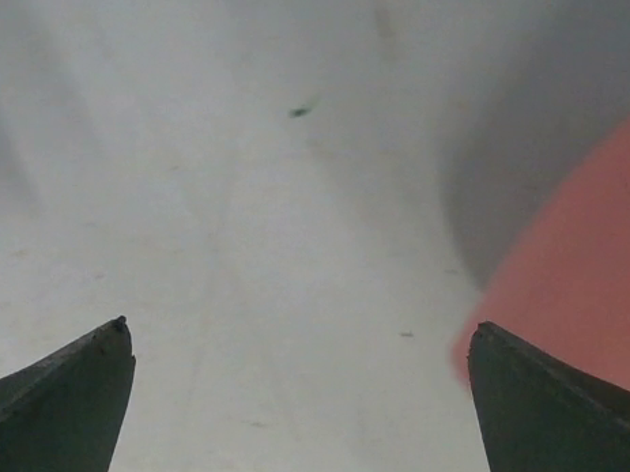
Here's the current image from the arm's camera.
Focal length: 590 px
please estimate depth for the point at 396,471
Tell me briefly. Answer: The point at 396,471 has a depth from the camera of 0.279 m.
From where this photo was taken, how far away is the point at 625,21? Tell me briefly. Answer: From where the picture was taken, the point at 625,21 is about 0.207 m away.
I want the depth gap: how far behind the point at 391,11 is the point at 334,437? Tell me briefly. Answer: The extra depth of the point at 334,437 over the point at 391,11 is 0.054 m.
